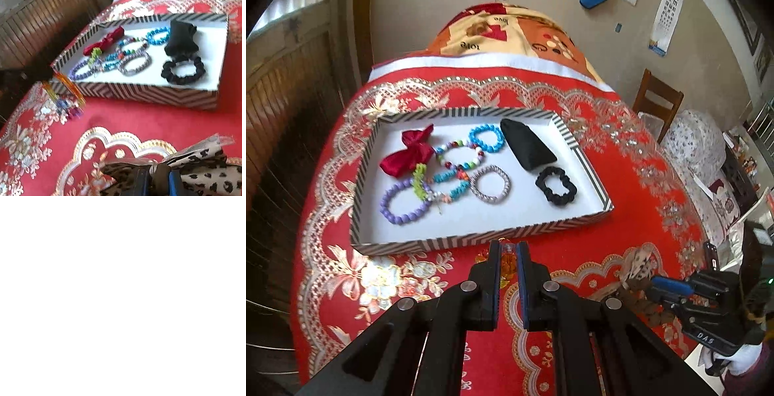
**Question:** I want the one farther from the camera, point (9,74) or point (182,59).
**Answer:** As for point (9,74) and point (182,59), the farther away is point (182,59).

**Question:** Need depth of point (179,184) from the camera. In cm, please.
**Answer:** Seen from the camera, point (179,184) lies at a depth of 8.9 centimetres.

**Question:** checking depth order, point (142,65) or point (29,190) nearer the camera?
**Answer:** Weighing point (142,65) against point (29,190) for camera distance, the nearer is point (29,190).

**Question:** How far away from the viewer does point (218,54) sit? In cm, please.
**Answer:** Relative to the camera, point (218,54) sits at a depth of 26.6 centimetres.

